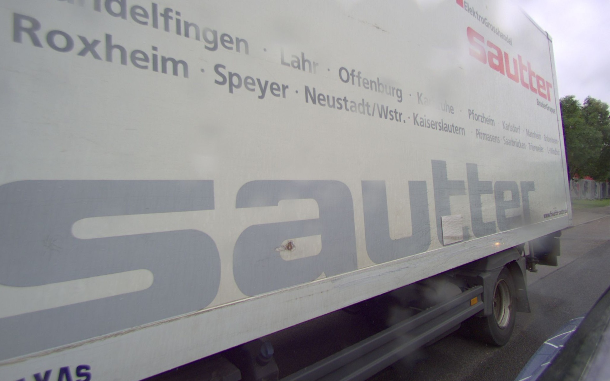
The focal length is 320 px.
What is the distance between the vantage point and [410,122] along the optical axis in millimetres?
1754

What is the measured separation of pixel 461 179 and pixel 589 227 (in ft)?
53.6

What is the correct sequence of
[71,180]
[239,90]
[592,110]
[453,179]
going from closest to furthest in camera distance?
[71,180] → [239,90] → [453,179] → [592,110]

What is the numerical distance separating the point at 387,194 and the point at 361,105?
0.69 metres

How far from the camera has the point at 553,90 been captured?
4297 mm

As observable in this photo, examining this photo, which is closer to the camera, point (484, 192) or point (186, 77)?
point (186, 77)

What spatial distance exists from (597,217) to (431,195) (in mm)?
23796

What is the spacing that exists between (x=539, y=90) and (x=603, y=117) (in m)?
42.2

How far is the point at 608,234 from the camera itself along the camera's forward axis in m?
11.2

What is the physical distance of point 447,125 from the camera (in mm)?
2338

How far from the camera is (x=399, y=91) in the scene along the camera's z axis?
5.66 ft

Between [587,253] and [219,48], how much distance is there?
988cm

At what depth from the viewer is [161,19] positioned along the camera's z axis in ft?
3.28

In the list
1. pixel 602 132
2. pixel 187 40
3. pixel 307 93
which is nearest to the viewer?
pixel 187 40

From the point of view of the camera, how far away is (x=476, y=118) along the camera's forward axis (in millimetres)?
2709

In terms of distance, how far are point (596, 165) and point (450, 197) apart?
39.4m

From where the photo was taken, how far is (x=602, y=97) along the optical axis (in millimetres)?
30868

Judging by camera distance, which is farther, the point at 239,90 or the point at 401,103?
the point at 401,103

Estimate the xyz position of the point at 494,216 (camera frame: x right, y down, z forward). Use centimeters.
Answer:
(170, 25, 277)

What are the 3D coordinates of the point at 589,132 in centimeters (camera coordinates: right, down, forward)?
(2185, -399, 2388)

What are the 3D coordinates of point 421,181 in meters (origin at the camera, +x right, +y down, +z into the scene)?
(0.69, -0.03, 1.81)

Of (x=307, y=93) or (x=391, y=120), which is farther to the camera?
(x=391, y=120)

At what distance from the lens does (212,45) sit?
1.21 metres
